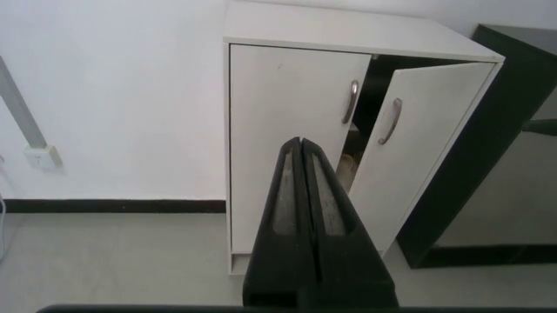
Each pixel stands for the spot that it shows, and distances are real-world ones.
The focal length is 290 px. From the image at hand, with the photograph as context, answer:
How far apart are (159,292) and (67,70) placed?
0.628m

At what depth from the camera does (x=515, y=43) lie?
595 millimetres

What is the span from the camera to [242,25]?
1.483ft

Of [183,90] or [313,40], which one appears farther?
[183,90]

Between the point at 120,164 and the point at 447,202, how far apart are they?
3.122 feet

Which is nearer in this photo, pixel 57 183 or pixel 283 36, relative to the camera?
pixel 283 36

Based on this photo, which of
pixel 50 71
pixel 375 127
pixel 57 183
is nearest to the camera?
pixel 375 127

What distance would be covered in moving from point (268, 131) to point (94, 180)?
67.8 centimetres

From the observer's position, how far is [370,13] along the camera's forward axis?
640mm

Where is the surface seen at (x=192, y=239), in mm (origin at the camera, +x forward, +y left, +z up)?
(923, 275, -261)

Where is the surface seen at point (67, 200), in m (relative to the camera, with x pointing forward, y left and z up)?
(0.917, 0.683, -0.134)

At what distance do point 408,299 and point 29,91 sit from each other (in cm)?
120.3

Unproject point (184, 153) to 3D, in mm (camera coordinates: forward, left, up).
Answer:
(846, 275, 18)

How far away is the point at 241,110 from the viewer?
477mm

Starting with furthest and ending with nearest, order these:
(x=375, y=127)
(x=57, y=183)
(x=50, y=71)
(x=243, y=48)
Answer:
(x=57, y=183), (x=50, y=71), (x=375, y=127), (x=243, y=48)

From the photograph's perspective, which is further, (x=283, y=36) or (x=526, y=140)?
(x=526, y=140)

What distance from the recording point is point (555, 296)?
94.4 centimetres

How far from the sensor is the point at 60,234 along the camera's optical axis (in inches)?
35.30

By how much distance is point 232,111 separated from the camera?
0.474 m

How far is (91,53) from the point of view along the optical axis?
65.3cm

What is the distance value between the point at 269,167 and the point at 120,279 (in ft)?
1.996

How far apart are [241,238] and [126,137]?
1.420 feet

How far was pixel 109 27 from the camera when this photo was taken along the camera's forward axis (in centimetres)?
62.4
